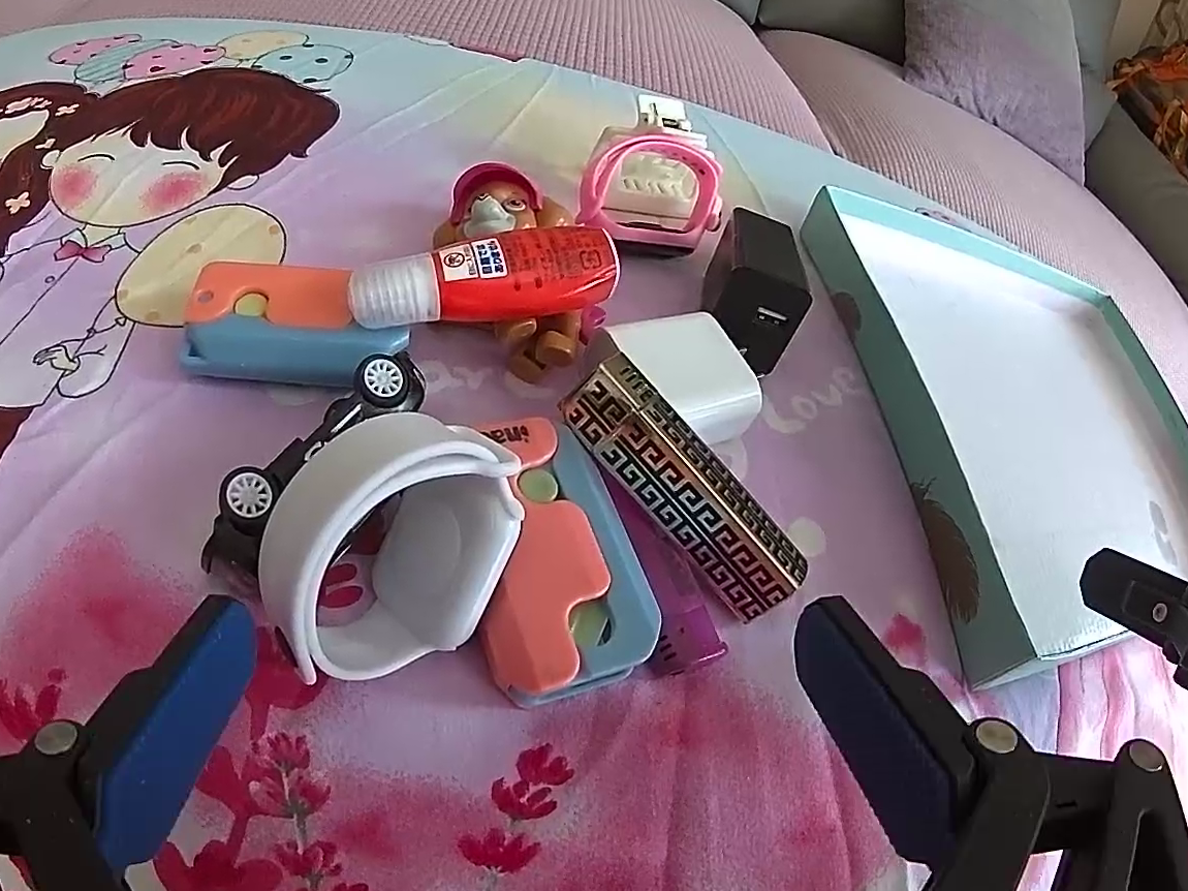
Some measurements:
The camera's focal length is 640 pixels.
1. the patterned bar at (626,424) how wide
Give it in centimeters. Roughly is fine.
About 2 cm across.
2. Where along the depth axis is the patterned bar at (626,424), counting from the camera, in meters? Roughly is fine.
Approximately 0.16 m.
